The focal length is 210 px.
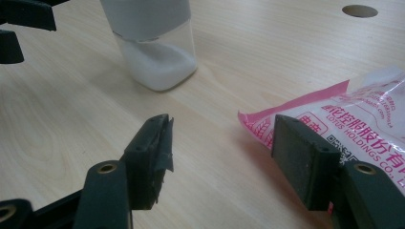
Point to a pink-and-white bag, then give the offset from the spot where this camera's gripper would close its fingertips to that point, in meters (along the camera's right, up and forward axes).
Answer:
(363, 118), offset (0.089, 0.004, 0.013)

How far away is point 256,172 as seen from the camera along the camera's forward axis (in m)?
0.167

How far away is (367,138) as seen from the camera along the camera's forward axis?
0.116 metres

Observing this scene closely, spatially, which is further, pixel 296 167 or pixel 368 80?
pixel 368 80

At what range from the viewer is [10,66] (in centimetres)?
31.7

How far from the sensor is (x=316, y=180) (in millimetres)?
69

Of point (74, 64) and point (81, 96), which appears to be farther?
point (74, 64)

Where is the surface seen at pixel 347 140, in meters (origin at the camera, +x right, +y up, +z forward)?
(0.085, -0.015, 0.121)

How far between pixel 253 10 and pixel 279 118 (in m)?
0.334

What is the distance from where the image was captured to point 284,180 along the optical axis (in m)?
0.160

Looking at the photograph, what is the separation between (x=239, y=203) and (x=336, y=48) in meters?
0.244

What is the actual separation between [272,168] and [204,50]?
0.194 m

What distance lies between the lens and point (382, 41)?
0.891 feet

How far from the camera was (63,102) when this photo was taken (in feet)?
0.814

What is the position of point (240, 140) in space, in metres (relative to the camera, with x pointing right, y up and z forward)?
(0.034, -0.024, 0.188)

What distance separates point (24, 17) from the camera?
194mm

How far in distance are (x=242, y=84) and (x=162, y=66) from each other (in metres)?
0.093
